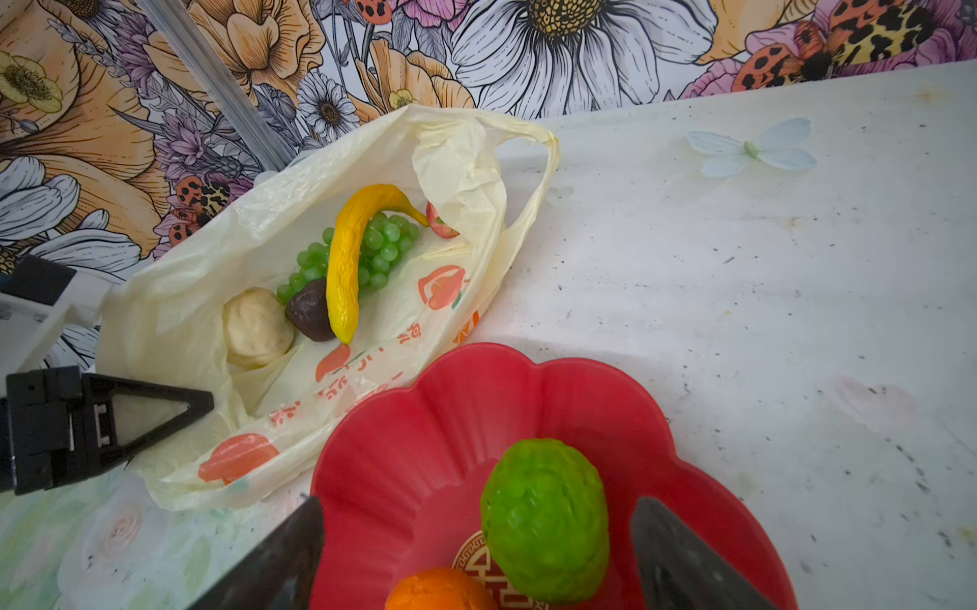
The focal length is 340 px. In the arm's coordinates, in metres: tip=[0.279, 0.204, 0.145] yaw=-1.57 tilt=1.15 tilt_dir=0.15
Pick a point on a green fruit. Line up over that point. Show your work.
Green fruit: at (545, 522)
Going straight down, the gripper lands at: (530, 553)
Gap right in the image: about 0.009 m
Gap up in the image: about 0.010 m
Image right, in the arm's axes = (cos(yaw), sin(yaw)) = (cos(-1.57), sin(-1.57)) = (0.001, -1.000)
Image up, in the arm's axes = (-sin(yaw), cos(yaw)) = (1.000, 0.001)
Move = gap right * image right + gap up * image up = 0.009 * (0.001, -1.000) + 0.010 * (1.000, 0.001) = (0.010, -0.009) m
New position = tip + move = (0.279, 0.204) + (0.010, -0.009) = (0.289, 0.195) m
Distance to move = sqrt(0.010^2 + (-0.009)^2) = 0.013 m
Lined up before the move (within 0.02 m)? 0.013 < 0.02, so yes
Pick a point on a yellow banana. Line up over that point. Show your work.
Yellow banana: at (346, 258)
Going straight down, the gripper lands at: (530, 553)
Gap right in the image: about -0.154 m
Gap up in the image: about 0.230 m
Image right, in the arm's axes = (cos(yaw), sin(yaw)) = (cos(-1.57), sin(-1.57)) = (0.001, -1.000)
Image up, in the arm's axes = (-sin(yaw), cos(yaw)) = (1.000, 0.001)
Move = gap right * image right + gap up * image up = -0.154 * (0.001, -1.000) + 0.230 * (1.000, 0.001) = (0.230, 0.154) m
New position = tip + move = (0.279, 0.204) + (0.230, 0.154) = (0.509, 0.358) m
Distance to move = sqrt(0.230^2 + 0.154^2) = 0.277 m
Lined up before the move (within 0.02 m)? 0.277 >= 0.02, so no
